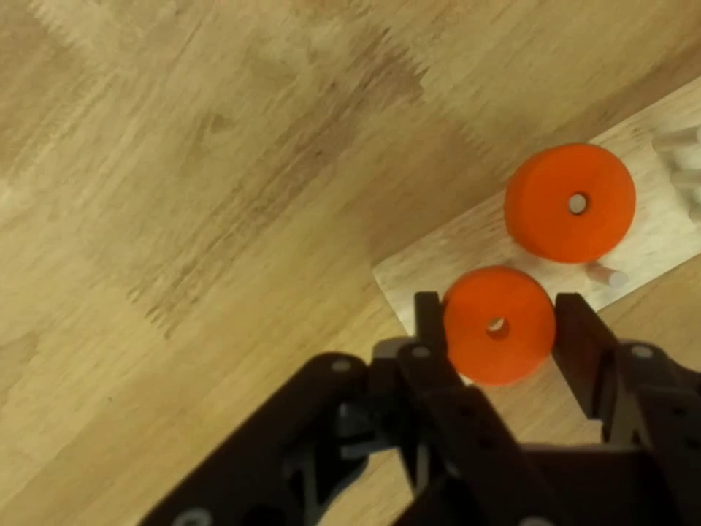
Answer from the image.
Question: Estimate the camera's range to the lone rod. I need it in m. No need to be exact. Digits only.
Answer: 0.18

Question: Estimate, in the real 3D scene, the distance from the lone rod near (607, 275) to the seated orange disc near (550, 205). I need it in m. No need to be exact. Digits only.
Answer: 0.04

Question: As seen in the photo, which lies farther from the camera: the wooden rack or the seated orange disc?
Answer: wooden rack

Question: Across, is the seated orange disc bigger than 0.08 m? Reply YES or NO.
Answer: NO

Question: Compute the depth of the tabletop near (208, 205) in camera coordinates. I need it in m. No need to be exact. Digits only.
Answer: 0.19

